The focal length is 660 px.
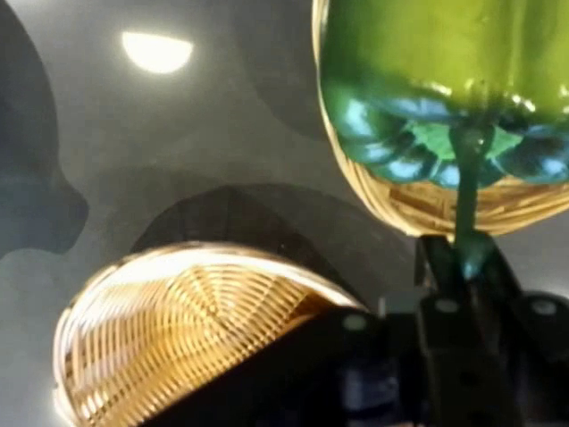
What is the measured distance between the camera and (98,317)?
316mm

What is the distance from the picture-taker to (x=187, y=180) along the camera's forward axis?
328 millimetres

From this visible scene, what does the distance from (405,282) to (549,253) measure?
82 millimetres

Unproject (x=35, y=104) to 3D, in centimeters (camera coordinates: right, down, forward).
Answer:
(-11.2, -4.9, 30.9)

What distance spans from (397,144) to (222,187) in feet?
0.59

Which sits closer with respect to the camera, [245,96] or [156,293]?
[245,96]

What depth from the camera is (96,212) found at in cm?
33.6

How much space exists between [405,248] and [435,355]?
25.2cm

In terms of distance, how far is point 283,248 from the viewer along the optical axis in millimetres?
347

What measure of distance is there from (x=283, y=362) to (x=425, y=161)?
7.7 cm

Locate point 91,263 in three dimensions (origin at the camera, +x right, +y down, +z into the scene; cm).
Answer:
(-9.9, 2.6, 35.0)

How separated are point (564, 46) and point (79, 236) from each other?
269 millimetres

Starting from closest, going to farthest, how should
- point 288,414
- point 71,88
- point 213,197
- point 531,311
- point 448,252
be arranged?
point 288,414 → point 531,311 → point 448,252 → point 71,88 → point 213,197

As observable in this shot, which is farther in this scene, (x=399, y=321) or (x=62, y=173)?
(x=62, y=173)

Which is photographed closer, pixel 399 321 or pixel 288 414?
pixel 288 414

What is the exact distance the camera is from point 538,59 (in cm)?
13.3

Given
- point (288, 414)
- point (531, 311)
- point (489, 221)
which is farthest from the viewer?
point (489, 221)

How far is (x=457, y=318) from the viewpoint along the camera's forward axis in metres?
0.12

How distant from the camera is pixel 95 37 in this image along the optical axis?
29.6cm

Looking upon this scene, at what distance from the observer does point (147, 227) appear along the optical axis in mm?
340

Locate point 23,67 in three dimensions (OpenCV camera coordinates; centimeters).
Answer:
(-11.4, -6.5, 30.2)

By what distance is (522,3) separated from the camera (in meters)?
0.13

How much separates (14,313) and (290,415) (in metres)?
0.30
